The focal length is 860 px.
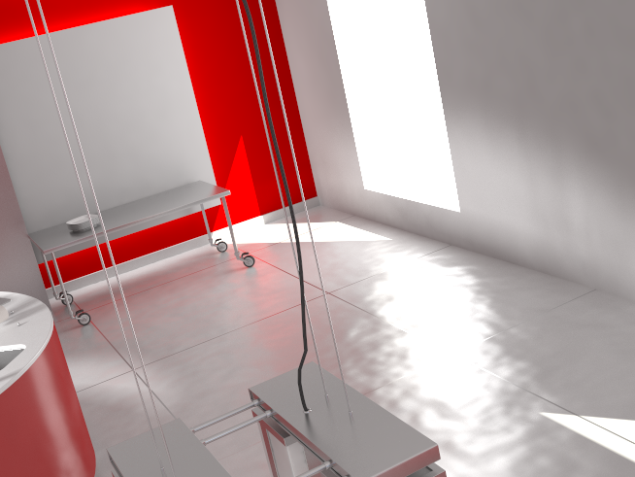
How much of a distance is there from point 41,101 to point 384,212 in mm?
3017

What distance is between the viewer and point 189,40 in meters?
7.71

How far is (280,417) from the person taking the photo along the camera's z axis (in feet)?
3.56

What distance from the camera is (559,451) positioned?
3.88m

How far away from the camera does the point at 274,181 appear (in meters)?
8.35

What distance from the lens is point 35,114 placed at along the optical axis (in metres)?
6.91

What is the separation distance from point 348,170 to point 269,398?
6.77 metres

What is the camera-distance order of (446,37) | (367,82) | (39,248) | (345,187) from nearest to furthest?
1. (446,37)
2. (39,248)
3. (367,82)
4. (345,187)

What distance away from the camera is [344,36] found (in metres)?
7.30

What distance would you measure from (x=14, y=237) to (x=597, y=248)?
4490 millimetres

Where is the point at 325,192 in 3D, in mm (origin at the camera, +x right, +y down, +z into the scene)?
(80, -447, 8402)

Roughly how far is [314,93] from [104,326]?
9.56 feet

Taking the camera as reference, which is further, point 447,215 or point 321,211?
point 321,211

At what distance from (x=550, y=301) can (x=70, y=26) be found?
4.54 metres

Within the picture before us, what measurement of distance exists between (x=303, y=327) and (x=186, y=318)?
214 inches

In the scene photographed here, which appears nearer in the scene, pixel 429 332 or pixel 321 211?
pixel 429 332

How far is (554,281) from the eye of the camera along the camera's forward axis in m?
5.64

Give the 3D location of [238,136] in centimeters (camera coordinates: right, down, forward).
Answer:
(-75, -96, 809)

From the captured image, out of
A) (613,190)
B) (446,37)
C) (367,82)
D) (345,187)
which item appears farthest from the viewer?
(345,187)

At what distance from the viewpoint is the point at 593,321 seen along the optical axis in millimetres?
5000

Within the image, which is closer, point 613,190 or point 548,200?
point 613,190

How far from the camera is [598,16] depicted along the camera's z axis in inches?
183

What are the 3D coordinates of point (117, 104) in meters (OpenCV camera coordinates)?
(-1.69, -1.13, 7.21)
